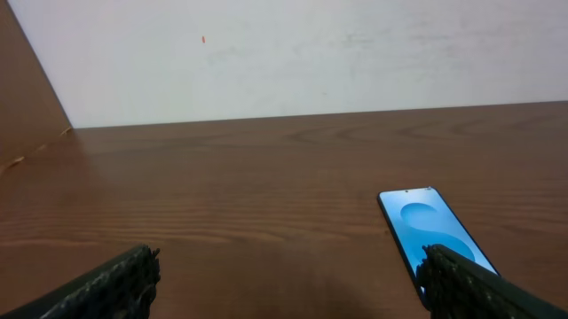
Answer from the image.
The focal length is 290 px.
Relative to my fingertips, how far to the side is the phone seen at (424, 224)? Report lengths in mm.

Relative to the jaws, the side-to-side position of the phone seen at (424, 224) is 150mm to the right.

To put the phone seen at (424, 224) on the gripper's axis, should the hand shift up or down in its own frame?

In gripper coordinates, the vertical direction toward the phone seen at (424, 224) is down.

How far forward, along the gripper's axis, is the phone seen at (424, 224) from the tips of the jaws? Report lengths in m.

The forward offset of the phone seen at (424, 224) from the gripper's fingertips along the approach axis is 0.177m.

